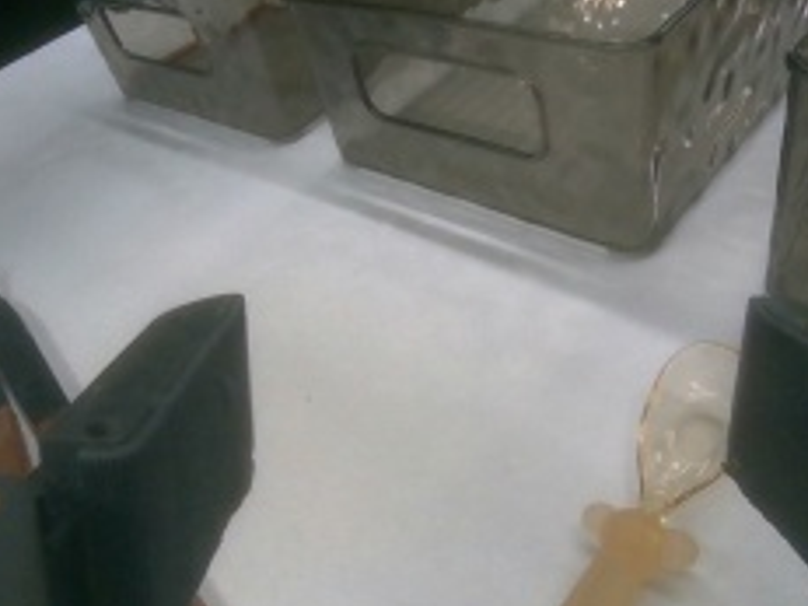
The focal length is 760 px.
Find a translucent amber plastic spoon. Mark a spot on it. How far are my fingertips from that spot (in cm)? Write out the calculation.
Where the fingertips would meet: pixel (482, 335), depth ~ 11.2 cm
Translucent amber plastic spoon: pixel (648, 551), depth ~ 17.1 cm
Ahead = object depth - fingertip depth = 17.1 - 11.2 = 5.9 cm
Right of the fingertips ~ 4.2 cm
Down from the fingertips ~ 5.2 cm
Total distance = sqrt(ahead**2 + right**2 + down**2) = sqrt(5.9**2 + 4.2**2 + 5.2**2) = 8.9 cm
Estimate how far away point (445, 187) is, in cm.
29.6
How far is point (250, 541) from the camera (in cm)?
20.6
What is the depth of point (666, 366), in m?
0.218
